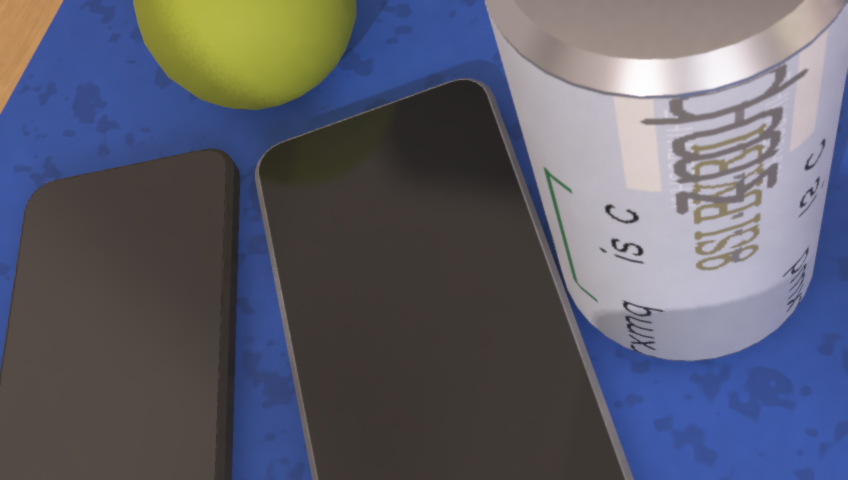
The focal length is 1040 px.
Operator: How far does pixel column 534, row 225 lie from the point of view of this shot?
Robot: 289 millimetres
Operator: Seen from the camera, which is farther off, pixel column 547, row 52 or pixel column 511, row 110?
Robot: pixel column 511, row 110
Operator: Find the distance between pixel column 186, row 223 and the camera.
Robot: 318 millimetres
